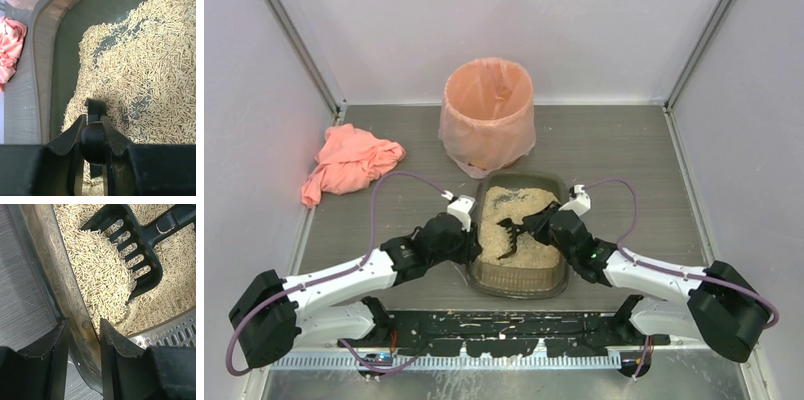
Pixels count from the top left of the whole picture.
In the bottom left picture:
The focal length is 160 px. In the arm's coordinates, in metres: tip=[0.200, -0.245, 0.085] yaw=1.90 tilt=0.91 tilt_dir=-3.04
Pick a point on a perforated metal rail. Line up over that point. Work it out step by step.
Perforated metal rail: at (184, 330)
Spot straight below the gripper: (83, 321)
Error right in the image ≈ 0.116 m
Error up in the image ≈ -0.014 m
Image right, in the arm's axes = (cos(yaw), sin(yaw)) = (cos(1.90), sin(1.90)) = (-0.323, 0.946)
Image up, in the arm's axes = (-sin(yaw), cos(yaw)) = (-0.946, -0.323)
Move = error right × image right + error up × image up = 0.116 × (-0.323, 0.946) + (-0.014) × (-0.946, -0.323) = (-0.024, 0.114) m
New position = tip + move = (0.200, -0.245) + (-0.024, 0.114) = (0.176, -0.131) m
Length of the move = √((-0.024)² + 0.114²) = 0.116 m
Lined up before the move (within 0.02 m)? 0.116 ≥ 0.02, so no
